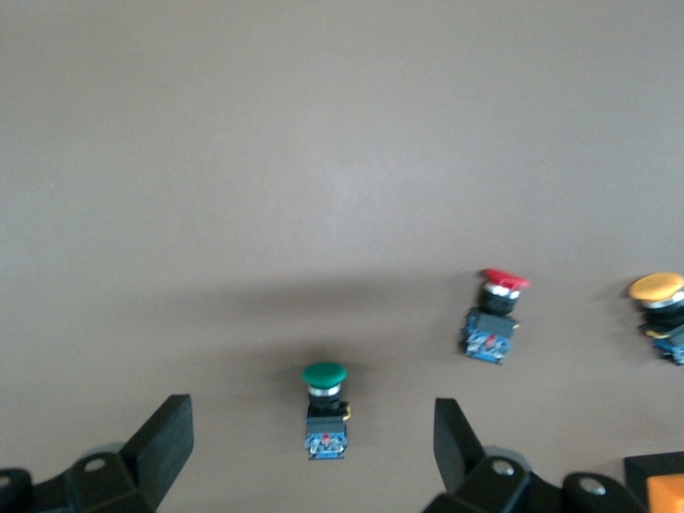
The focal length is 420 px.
- distance between the button located at (323,412) and the surface at (376,241): 6.2in
- the button located at (323,412) depth: 14.3in
- measured depth of the surface at (446,353): 15.0in
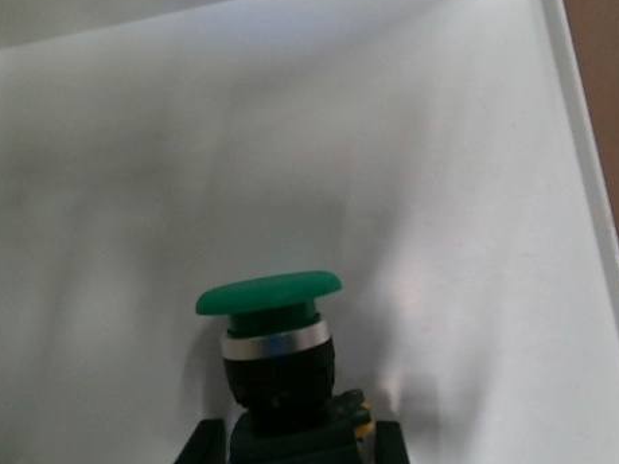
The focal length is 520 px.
- distance between the drawer located at (470,139) and the button located at (283,367): 3.5in
- the button located at (283,367) depth: 5.0in
- measured depth of the surface at (516,363): 6.0in
